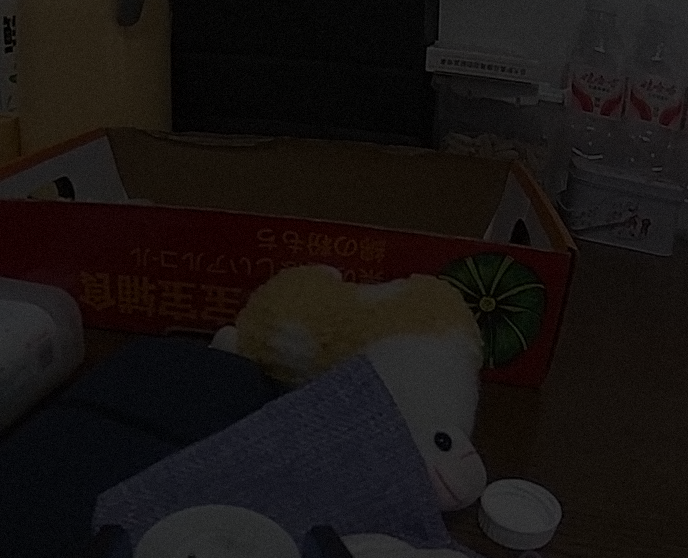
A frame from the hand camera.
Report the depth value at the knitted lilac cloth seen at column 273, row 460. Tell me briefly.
20.3 cm from the camera.
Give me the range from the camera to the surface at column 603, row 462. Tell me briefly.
It's about 29.1 cm away.
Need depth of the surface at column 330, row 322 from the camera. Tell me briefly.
Close to 28.5 cm.
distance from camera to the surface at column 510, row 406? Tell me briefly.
It's roughly 32.7 cm from the lens.
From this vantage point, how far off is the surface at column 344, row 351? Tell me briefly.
27.7 cm, roughly.
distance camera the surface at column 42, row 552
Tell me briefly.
Looks like 17.3 cm.
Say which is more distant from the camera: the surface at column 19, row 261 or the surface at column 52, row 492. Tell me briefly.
The surface at column 19, row 261 sits farther back.
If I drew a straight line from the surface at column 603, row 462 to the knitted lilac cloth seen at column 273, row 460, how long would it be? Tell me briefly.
About 16.3 cm, straight-line.
